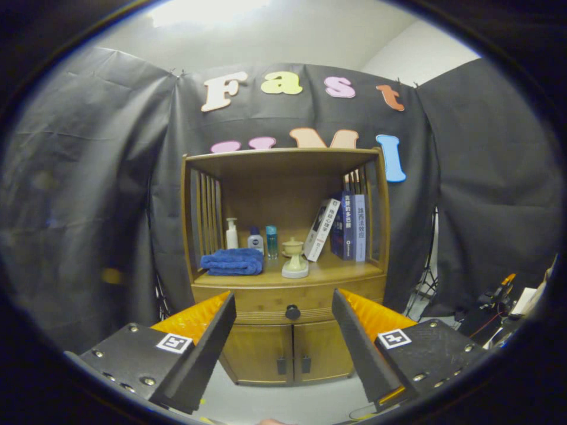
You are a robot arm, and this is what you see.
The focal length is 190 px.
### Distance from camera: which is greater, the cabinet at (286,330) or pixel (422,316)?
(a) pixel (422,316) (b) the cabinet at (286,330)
(a) pixel (422,316)

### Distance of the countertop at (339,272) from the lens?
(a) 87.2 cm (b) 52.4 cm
(b) 52.4 cm

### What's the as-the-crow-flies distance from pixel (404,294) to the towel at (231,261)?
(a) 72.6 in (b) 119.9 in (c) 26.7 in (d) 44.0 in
(d) 44.0 in

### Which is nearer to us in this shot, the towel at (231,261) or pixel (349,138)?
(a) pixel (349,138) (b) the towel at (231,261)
(b) the towel at (231,261)

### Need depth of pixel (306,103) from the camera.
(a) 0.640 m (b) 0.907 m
(b) 0.907 m

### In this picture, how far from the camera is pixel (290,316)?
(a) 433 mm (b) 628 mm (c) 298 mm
(a) 433 mm

